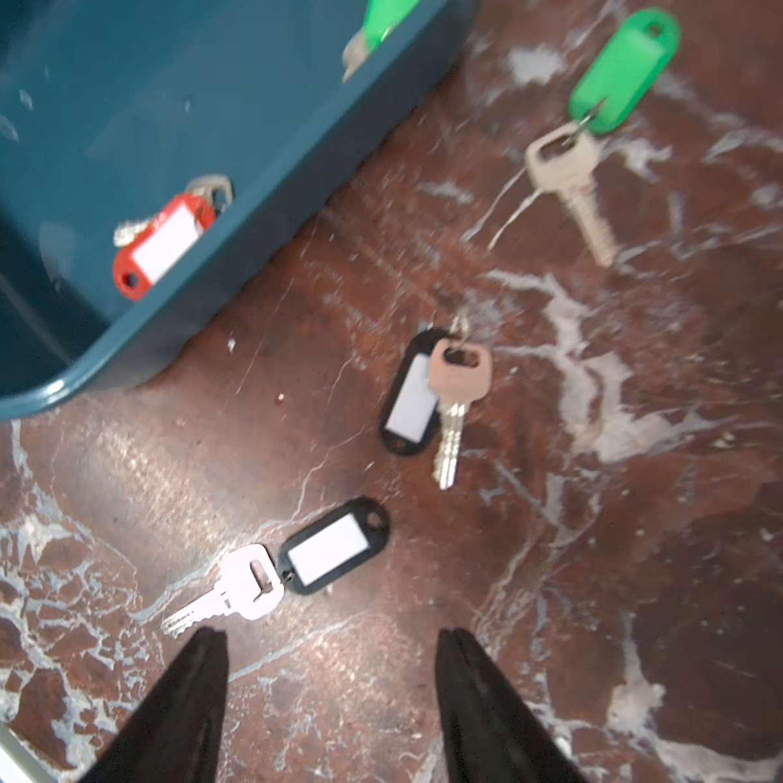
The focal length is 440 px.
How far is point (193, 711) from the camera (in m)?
0.073
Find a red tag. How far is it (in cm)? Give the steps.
Location: (150, 256)
Endpoints: (117, 287), (204, 200)
Size in pixels = √((204 - 117)² + (287 - 200)²) = 123 px
True size ≈ 4.9 cm
Depth = focal length · true size / size in pixels = 440 · 4.9 / 123 = 17.5 cm
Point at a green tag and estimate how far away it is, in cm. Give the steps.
Location: (641, 47)
Endpoints: (601, 51), (649, 87)
Size in pixels = √((649 - 601)² + (87 - 51)²) = 60 px
True size ≈ 2.2 cm
Depth = focal length · true size / size in pixels = 440 · 2.2 / 60 = 16.1 cm
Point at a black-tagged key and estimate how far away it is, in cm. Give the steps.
Location: (346, 536)
Endpoints: (283, 577), (386, 512)
Size in pixels = √((386 - 283)² + (577 - 512)²) = 122 px
True size ≈ 4.7 cm
Depth = focal length · true size / size in pixels = 440 · 4.7 / 122 = 17.0 cm
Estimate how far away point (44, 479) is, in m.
0.188
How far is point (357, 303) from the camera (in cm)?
17.7
